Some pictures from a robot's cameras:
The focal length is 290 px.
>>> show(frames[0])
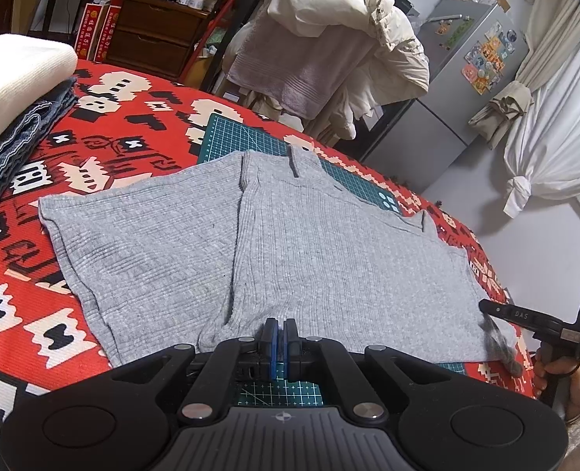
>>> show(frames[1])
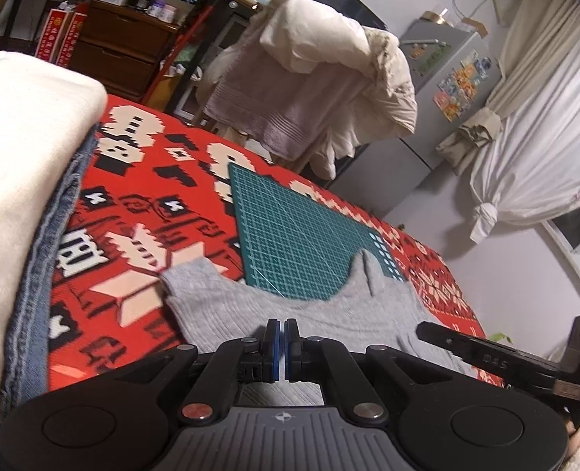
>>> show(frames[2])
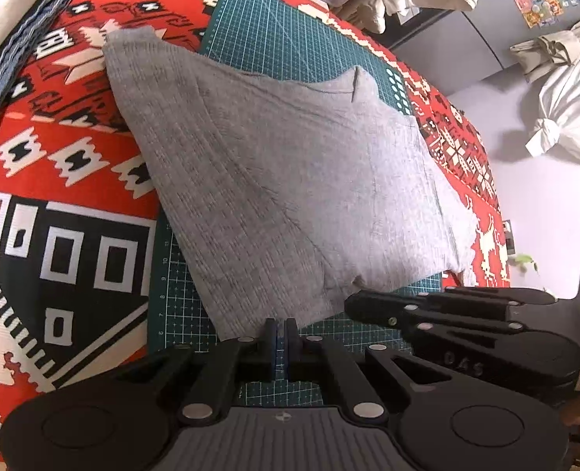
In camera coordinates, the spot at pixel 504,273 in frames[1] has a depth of 117.1 centimetres.
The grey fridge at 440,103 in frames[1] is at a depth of 130.9 centimetres.
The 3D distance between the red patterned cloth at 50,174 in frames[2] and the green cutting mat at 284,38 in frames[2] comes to 26.1 centimetres.
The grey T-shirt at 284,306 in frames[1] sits 20.5 centimetres from the camera.
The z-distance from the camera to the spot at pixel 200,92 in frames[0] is 35.8 centimetres.
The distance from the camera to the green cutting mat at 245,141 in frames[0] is 31.8 centimetres.
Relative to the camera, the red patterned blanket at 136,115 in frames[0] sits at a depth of 25.0 centimetres.
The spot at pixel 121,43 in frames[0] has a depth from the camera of 112.9 centimetres.
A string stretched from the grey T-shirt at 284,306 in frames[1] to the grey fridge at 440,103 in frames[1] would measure 157.9 centimetres.
